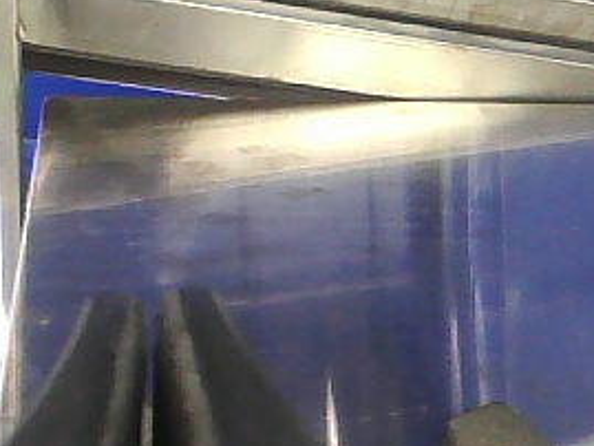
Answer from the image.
Need the farther of the spot at (x=142, y=372) and the spot at (x=274, y=321) from the camera.
A. the spot at (x=274, y=321)
B. the spot at (x=142, y=372)
A. the spot at (x=274, y=321)
Next, the distance between the spot at (x=274, y=321) and the spot at (x=299, y=396).
A. 0.046 m
B. 0.084 m
A. 0.046 m
Give the depth of the spot at (x=58, y=23) relative to the camera.
A. 0.272 m
B. 0.400 m
C. 0.185 m
D. 0.589 m
D. 0.589 m
What's the distance to the spot at (x=283, y=369) from the camera position?
A. 0.426 m
B. 0.158 m
C. 0.097 m
D. 0.260 m
A. 0.426 m
I'm checking: the spot at (x=126, y=248) further than 0.3 m from the camera?
A. No
B. Yes
B. Yes
